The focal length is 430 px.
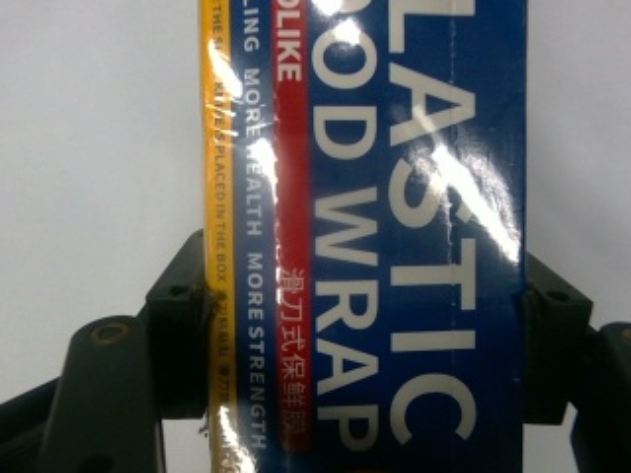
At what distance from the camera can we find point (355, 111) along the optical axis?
2.41 inches

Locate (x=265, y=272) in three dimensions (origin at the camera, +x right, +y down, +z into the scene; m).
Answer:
(-0.007, 0.005, 0.062)

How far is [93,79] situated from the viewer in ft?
0.536

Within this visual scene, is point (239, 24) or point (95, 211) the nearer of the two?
point (239, 24)

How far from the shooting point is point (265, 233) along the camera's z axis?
0.204 ft

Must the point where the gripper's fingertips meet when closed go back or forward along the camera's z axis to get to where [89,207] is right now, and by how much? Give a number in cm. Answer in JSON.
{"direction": "forward", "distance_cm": 5.0}

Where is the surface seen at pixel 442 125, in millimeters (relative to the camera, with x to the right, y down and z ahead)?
(18, -16, 62)

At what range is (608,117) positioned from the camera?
0.166 metres

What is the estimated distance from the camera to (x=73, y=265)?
0.162 meters

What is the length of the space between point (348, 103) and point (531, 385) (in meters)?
0.054

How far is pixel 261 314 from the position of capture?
0.208 ft

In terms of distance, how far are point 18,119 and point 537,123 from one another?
201 mm

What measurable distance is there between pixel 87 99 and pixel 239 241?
5.43 inches

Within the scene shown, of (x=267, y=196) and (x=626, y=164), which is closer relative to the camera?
(x=267, y=196)

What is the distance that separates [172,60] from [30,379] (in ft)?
0.442

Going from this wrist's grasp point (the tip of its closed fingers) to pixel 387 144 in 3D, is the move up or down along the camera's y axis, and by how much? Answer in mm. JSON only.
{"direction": "up", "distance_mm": 20}

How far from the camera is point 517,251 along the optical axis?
0.064 metres

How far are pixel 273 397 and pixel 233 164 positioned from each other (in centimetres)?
3.6

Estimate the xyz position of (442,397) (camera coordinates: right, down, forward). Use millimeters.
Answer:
(19, 25, 66)

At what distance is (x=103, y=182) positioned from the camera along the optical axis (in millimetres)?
163

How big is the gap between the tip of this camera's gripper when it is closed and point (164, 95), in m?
0.102

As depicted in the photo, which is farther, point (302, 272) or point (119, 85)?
point (119, 85)

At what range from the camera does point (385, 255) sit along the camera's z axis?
6.2 cm

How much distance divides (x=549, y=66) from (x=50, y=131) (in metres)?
0.195

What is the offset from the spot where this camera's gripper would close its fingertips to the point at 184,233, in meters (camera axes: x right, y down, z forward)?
(-0.056, -0.008, 0.050)
